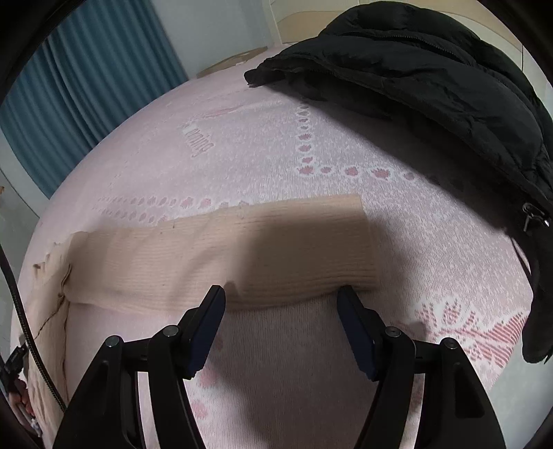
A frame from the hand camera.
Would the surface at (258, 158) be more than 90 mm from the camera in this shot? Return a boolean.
True

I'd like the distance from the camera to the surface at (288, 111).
25.5 cm.

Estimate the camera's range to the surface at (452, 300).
8.5 cm.

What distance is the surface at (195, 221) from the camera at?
16.7 cm.

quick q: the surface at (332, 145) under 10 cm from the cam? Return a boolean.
False

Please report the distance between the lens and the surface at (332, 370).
9.0 cm.

